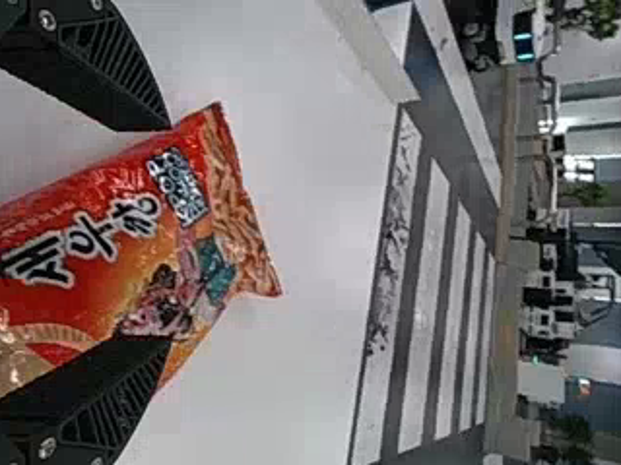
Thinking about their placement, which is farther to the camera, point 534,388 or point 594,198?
point 594,198

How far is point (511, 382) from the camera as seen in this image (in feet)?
21.773

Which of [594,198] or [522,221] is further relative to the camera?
[594,198]

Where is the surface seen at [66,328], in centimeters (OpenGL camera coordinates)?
(-13.3, -5.3, -23.2)

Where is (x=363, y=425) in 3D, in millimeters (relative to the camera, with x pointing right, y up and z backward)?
(305, -1108, -2407)

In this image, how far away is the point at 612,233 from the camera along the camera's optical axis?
12736mm

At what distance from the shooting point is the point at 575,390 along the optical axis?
1204.9 cm

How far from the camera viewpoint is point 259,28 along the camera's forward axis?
1.400ft

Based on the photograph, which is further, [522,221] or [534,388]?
[534,388]

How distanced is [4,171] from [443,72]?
154.10 inches

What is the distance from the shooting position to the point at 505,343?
21.018 feet

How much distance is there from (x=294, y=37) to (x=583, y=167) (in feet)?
51.378

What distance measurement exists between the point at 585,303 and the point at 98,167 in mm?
14832

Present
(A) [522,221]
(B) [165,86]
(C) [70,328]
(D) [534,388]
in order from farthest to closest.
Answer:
(D) [534,388] → (A) [522,221] → (B) [165,86] → (C) [70,328]

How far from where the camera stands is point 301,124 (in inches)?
19.44

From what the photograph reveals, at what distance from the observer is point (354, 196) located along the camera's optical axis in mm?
607

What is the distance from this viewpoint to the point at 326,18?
0.539 m

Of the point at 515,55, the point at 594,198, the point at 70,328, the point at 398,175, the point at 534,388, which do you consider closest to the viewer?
the point at 70,328

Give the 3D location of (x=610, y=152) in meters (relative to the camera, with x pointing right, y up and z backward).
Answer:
(9.405, 2.530, -12.923)

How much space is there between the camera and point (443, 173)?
3710 mm

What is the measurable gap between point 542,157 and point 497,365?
3316 mm

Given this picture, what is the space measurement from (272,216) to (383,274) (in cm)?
222.5

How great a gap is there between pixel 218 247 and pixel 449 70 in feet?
13.204
